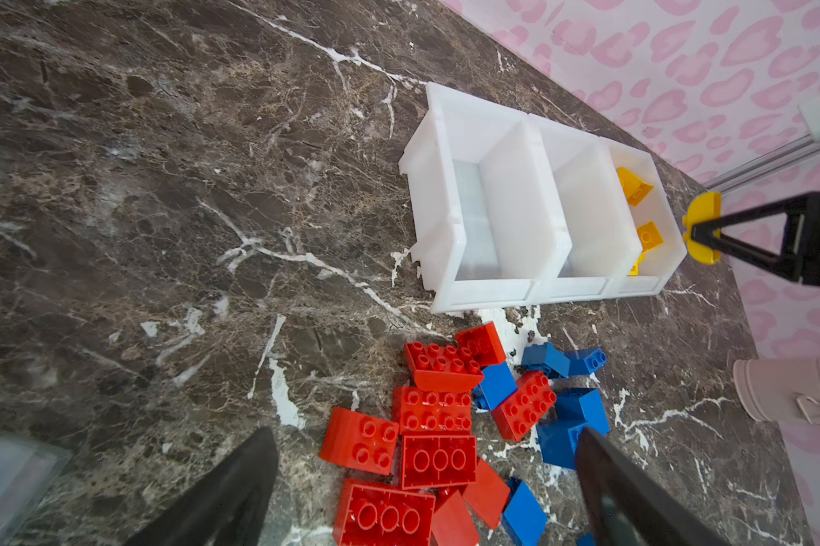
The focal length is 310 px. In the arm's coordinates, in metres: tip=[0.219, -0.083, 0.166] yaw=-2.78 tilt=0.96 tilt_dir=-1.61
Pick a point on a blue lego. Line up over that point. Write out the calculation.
Blue lego: at (523, 516)
Going straight down, the gripper lands at: (319, 420)
Gap right in the image ≈ 0.169 m
Gap up in the image ≈ -0.071 m
Image right, in the arm's axes = (cos(yaw), sin(yaw)) = (cos(-2.78), sin(-2.78)) = (-0.935, -0.354)
Image up, in the arm's axes = (-sin(yaw), cos(yaw)) = (0.354, -0.935)
Move = gap right × image right + gap up × image up = 0.169 × (-0.935, -0.354) + (-0.071) × (0.354, -0.935) = (-0.183, 0.007) m
Target = tip + move = (0.219, -0.083) + (-0.183, 0.007) = (0.036, -0.076) m
Length of the move = √((-0.183)² + 0.007²) = 0.183 m
Lined up before the move (within 0.02 m)? 0.183 ≥ 0.02, so no
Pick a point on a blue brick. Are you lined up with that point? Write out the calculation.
Blue brick: at (544, 357)
Going straight down, the gripper lands at: (319, 420)
Gap right in the image ≈ 0.199 m
Gap up in the image ≈ 0.048 m
Image right, in the arm's axes = (cos(yaw), sin(yaw)) = (cos(-2.78), sin(-2.78)) = (-0.935, -0.354)
Image up, in the arm's axes = (-sin(yaw), cos(yaw)) = (0.354, -0.935)
Move = gap right × image right + gap up × image up = 0.199 × (-0.935, -0.354) + 0.048 × (0.354, -0.935) = (-0.169, -0.115) m
Target = tip + move = (0.219, -0.083) + (-0.169, -0.115) = (0.050, -0.198) m
Length of the move = √((-0.169)² + (-0.115)²) = 0.204 m
Lined up (within 0.02 m)? 0.204 ≥ 0.02, so no
